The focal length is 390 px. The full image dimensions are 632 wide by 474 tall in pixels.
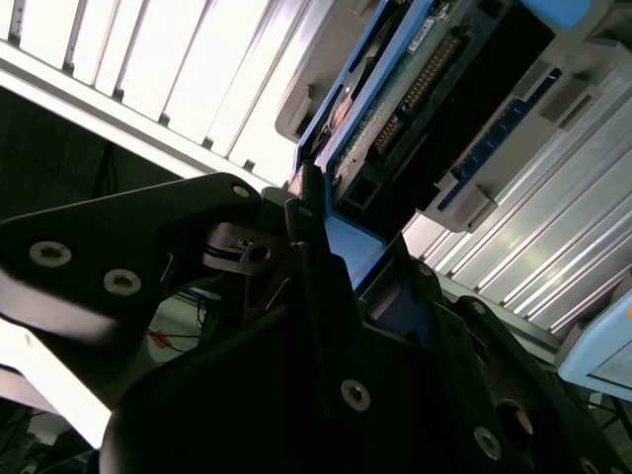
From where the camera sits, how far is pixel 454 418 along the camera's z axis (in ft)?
0.23

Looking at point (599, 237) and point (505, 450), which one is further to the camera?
point (599, 237)

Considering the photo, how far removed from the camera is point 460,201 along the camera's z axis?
356mm

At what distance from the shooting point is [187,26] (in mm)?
290

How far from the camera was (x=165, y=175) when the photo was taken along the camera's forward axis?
1216mm

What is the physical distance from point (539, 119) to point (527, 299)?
21.0 cm

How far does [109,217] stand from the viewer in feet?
0.26

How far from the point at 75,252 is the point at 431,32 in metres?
0.11

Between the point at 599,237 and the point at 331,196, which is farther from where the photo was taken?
the point at 599,237

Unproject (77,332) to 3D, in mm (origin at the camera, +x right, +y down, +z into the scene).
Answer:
(-40, 17, 65)

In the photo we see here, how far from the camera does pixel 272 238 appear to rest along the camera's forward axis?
10.9 cm

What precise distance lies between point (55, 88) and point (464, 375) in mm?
368

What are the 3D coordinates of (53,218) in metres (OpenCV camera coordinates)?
(-0.050, -0.003, 0.074)

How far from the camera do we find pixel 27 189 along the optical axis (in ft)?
4.11

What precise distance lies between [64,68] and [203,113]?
0.367 feet

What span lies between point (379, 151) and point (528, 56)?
4.9 centimetres

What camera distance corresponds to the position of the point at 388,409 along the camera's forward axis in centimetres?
7.1

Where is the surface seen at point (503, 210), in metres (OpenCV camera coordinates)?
(0.181, -0.023, 0.374)

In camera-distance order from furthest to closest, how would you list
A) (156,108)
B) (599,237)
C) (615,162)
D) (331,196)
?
(599,237), (615,162), (156,108), (331,196)

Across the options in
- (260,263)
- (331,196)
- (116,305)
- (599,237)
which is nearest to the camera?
(116,305)

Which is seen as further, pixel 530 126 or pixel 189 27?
pixel 530 126

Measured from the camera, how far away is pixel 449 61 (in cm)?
11.3

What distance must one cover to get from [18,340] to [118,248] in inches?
0.88
